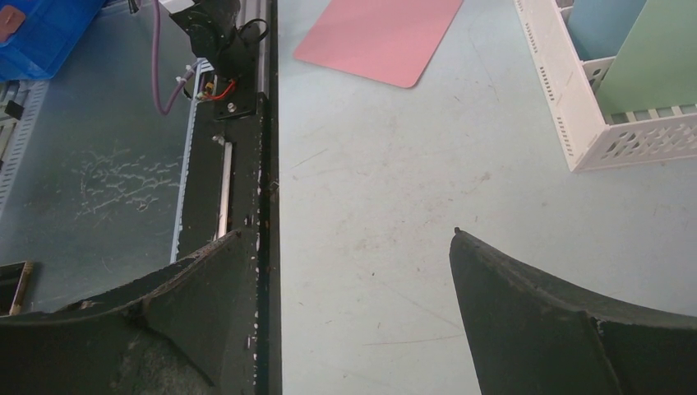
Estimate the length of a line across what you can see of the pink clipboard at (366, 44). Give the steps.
True span: about 22.6 cm
Edge pixels: (300, 44), (438, 44)
Span in the image = 438 - 300 = 138 px
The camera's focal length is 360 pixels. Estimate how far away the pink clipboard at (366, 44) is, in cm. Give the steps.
Depth = focal length * true span / span in the image = 360 * 22.6 / 138 = 59.0 cm
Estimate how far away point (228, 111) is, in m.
0.553
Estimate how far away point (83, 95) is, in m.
0.662
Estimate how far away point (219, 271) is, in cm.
11.7
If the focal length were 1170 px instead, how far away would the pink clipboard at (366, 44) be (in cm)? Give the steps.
Depth = focal length * true span / span in the image = 1170 * 22.6 / 138 = 191.6 cm
